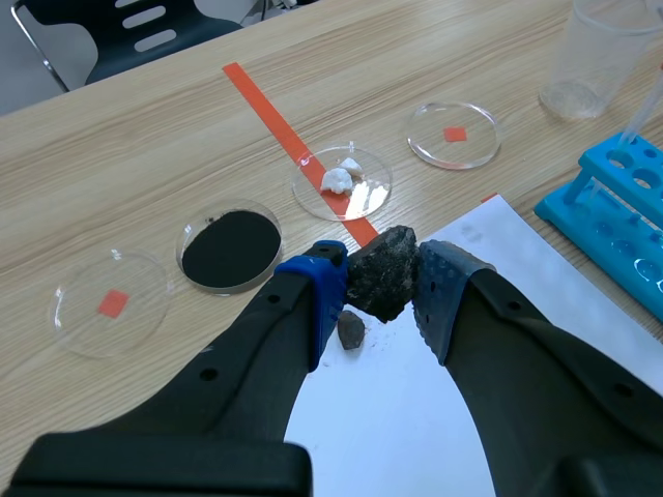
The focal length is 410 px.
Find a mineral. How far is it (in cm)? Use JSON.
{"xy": [383, 267], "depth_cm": 13.7}
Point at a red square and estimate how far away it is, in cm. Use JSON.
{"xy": [109, 302], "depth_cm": 31.3}
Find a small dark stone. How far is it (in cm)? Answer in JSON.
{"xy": [351, 329], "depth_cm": 27.8}
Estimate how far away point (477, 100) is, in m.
0.423
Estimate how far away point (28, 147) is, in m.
0.408
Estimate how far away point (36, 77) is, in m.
1.089
